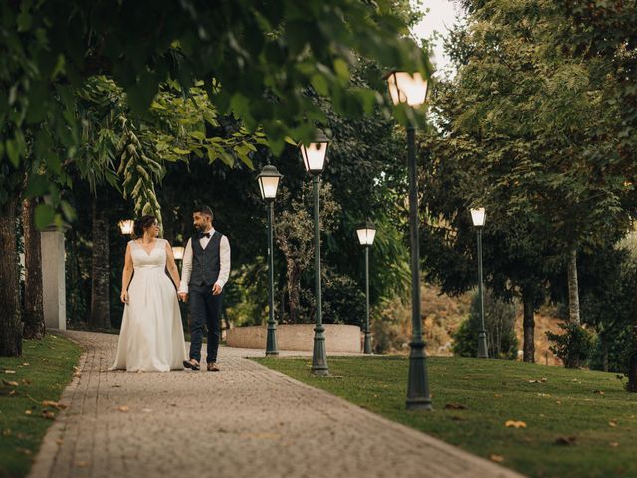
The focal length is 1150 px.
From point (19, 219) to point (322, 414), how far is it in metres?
26.9

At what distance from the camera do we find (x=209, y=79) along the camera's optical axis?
1042 cm

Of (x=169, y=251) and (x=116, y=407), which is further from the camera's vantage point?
(x=169, y=251)

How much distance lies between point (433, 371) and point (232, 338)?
12552mm

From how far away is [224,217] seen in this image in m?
36.3

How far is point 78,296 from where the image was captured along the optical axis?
43.0 m

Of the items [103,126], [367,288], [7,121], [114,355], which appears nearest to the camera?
[7,121]

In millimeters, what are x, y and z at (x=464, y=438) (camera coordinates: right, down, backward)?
(1148, 1571, -9023)

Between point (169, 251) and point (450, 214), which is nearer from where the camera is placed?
point (169, 251)

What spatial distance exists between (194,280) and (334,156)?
18874 millimetres

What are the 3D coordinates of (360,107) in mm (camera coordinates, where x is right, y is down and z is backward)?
(277, -862, -7492)

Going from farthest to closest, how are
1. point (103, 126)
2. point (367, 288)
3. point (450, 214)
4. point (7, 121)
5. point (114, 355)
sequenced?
point (450, 214)
point (367, 288)
point (114, 355)
point (103, 126)
point (7, 121)

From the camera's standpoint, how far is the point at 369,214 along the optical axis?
38.7 m

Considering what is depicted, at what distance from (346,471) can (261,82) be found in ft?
8.06

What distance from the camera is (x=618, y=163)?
19.0 metres

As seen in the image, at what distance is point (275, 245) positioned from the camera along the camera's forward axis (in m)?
37.4

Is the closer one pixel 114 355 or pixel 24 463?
pixel 24 463

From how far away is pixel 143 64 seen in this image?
7.38 m

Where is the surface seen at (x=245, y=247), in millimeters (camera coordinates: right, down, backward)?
(-2469, 286, -38688)

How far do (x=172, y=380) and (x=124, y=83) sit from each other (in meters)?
7.53

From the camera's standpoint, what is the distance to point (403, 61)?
6625 mm

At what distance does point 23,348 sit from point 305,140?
14.7 m

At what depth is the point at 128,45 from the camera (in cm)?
714
